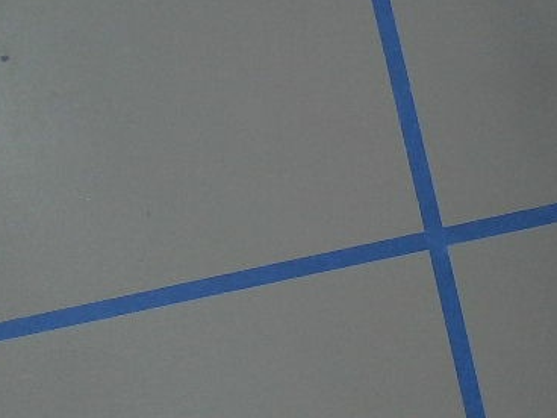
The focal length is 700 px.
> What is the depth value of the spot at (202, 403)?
Somewhere near 0.381 m.
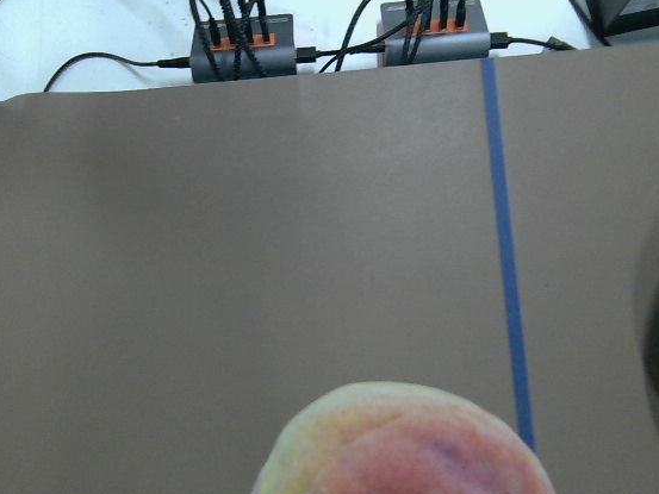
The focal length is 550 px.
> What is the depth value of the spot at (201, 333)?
Somewhere near 0.374 m.
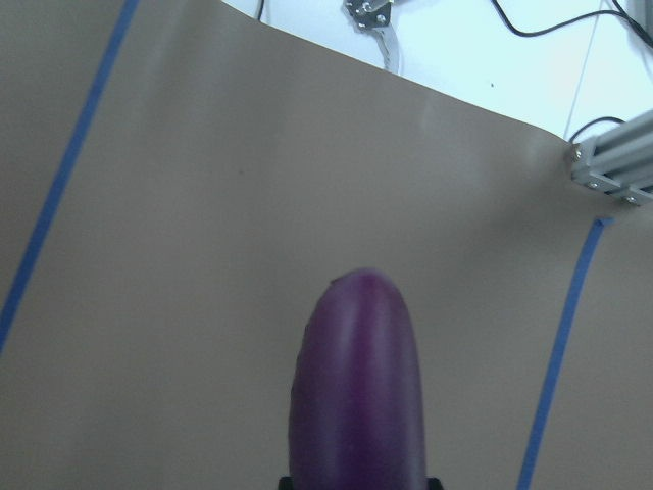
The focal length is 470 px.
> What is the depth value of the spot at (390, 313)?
Somewhere near 0.153 m.
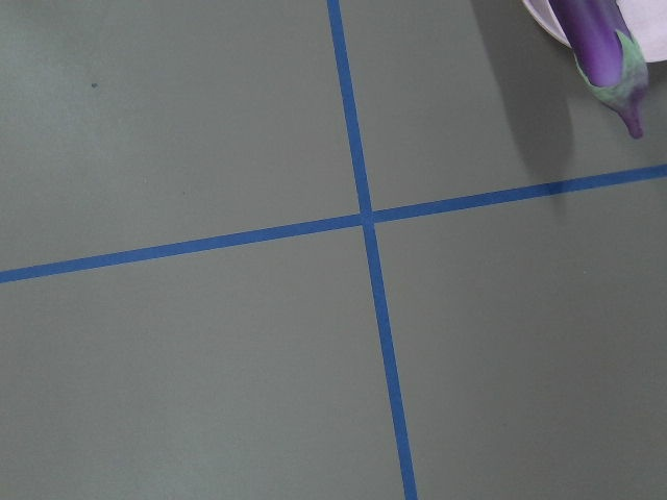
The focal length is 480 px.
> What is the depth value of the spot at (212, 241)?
Somewhere near 0.412 m.
